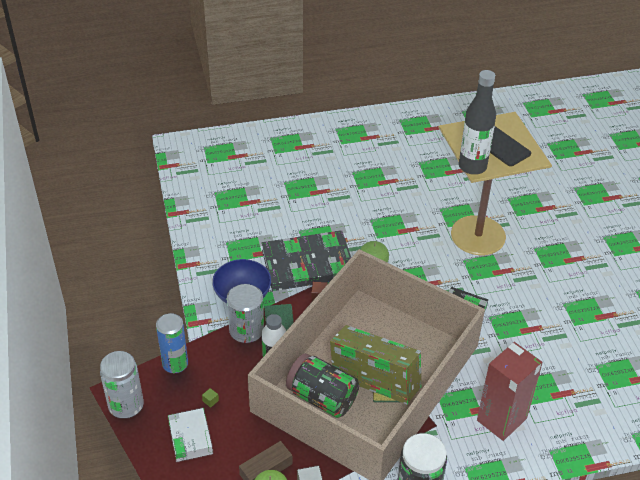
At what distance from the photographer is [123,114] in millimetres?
3625

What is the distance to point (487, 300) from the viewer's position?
218.0 centimetres

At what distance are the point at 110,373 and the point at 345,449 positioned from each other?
1.518 ft

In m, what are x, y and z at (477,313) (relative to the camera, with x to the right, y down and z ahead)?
(0.317, 0.148, 2.032)

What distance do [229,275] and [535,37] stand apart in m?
2.229

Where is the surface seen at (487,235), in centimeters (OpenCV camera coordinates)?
(38.9, -1.0, 234.6)

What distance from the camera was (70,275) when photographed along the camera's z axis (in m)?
3.079

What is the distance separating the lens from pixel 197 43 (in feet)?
12.725

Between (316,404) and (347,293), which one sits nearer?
(316,404)

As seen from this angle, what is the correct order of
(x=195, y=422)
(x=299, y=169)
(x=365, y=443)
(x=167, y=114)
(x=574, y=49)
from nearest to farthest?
(x=365, y=443) → (x=195, y=422) → (x=299, y=169) → (x=167, y=114) → (x=574, y=49)

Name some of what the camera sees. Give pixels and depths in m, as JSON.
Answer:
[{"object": "jar", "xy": [422, 458], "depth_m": 1.791}, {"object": "box", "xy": [508, 390], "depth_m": 1.862}]

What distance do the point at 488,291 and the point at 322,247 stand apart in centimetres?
38.3

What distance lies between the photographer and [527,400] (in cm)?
193.3

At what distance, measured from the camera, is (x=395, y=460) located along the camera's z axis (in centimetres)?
191.5

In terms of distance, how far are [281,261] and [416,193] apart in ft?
1.344

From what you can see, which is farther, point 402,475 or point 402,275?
point 402,275

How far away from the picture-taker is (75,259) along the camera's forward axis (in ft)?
10.255

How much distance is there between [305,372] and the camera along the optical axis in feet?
6.452
